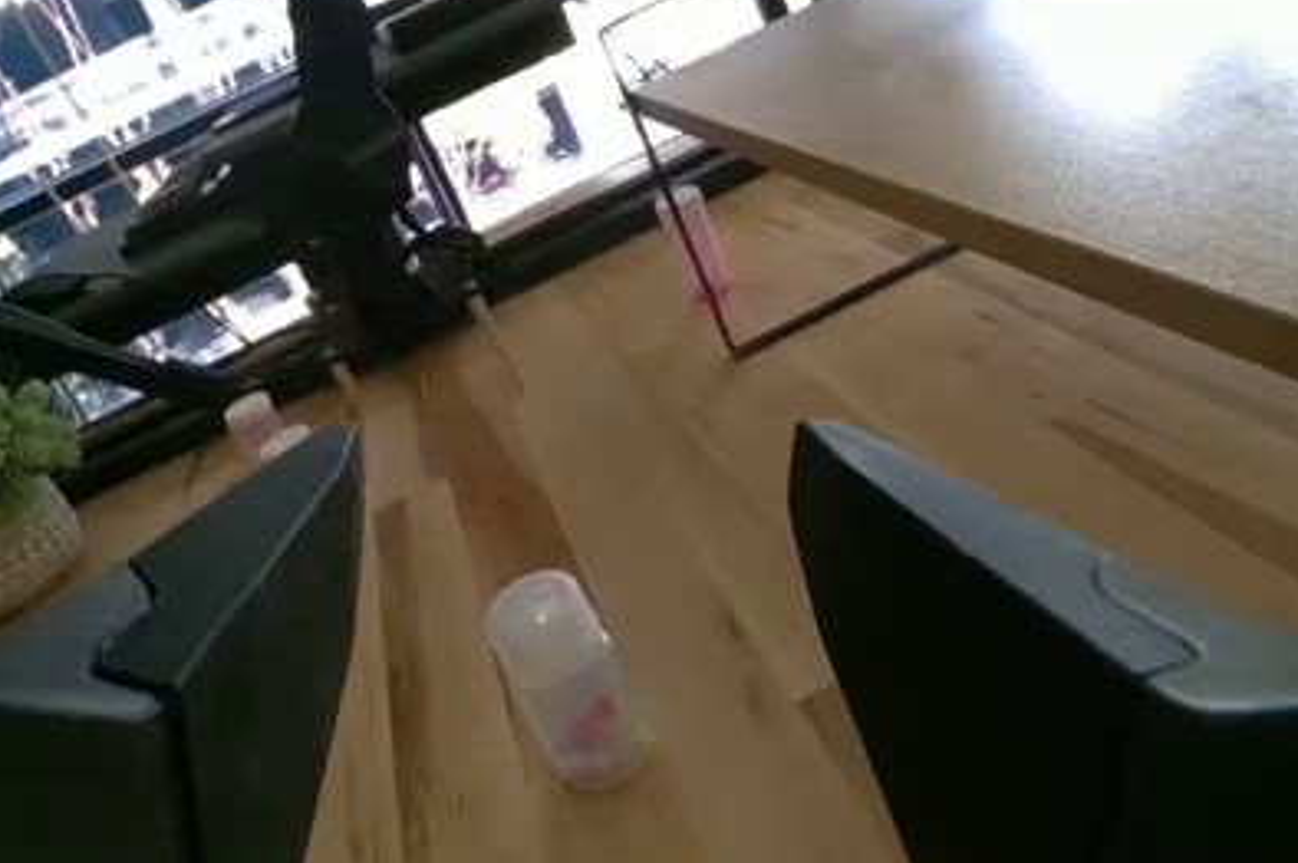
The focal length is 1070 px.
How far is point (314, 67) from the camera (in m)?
0.676
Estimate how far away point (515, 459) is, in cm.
54.2
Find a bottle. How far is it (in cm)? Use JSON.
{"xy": [548, 640], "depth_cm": 31.6}
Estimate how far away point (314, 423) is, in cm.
70.8
